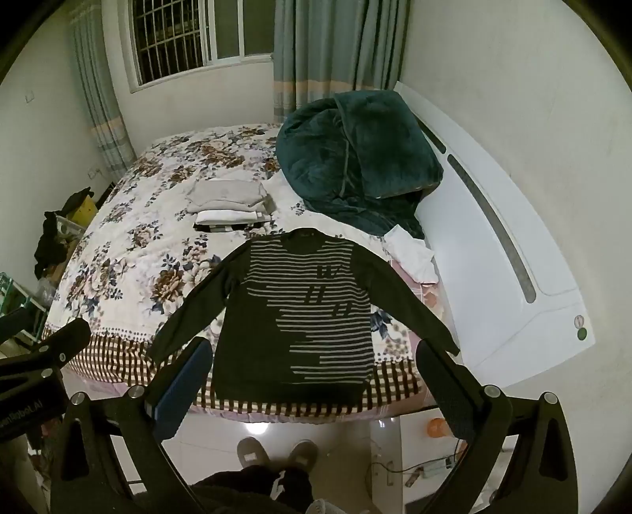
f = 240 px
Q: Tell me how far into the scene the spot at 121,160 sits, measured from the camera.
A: About 1.611 metres.
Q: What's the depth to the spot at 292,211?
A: About 1.023 metres.
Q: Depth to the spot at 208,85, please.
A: About 1.374 metres.
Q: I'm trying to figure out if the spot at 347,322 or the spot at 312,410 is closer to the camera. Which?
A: The spot at 312,410.
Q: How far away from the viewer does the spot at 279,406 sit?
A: About 0.600 metres.
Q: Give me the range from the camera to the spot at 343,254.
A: About 0.898 metres.
